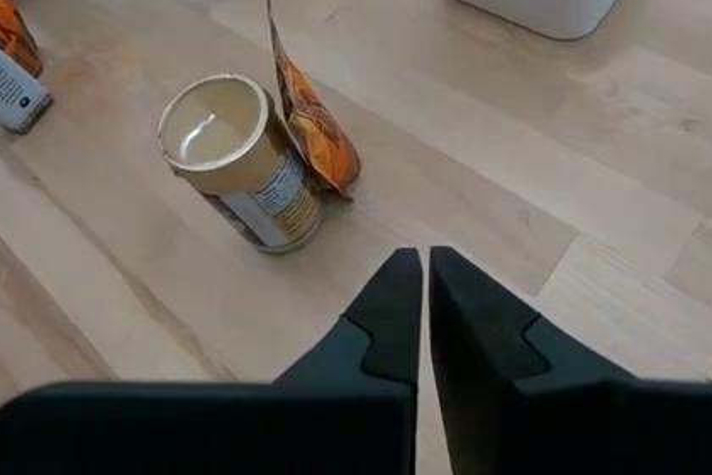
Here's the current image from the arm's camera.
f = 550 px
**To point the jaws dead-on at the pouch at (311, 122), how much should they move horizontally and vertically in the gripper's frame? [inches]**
Left 1.7 inches and down 1.0 inches.

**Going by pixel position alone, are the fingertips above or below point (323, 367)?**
Above.

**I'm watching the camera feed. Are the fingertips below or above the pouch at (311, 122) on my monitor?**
Below.

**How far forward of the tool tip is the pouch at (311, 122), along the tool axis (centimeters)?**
~19.9 centimeters.

